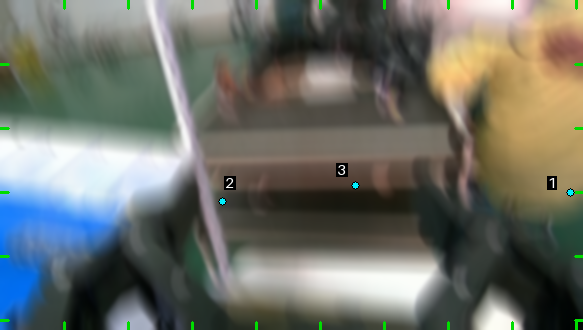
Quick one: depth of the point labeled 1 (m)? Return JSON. {"result_m": 1.00}
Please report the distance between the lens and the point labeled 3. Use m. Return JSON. {"result_m": 1.53}
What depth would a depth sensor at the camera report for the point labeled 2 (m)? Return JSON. {"result_m": 1.53}
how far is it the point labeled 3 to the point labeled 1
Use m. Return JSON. {"result_m": 0.76}
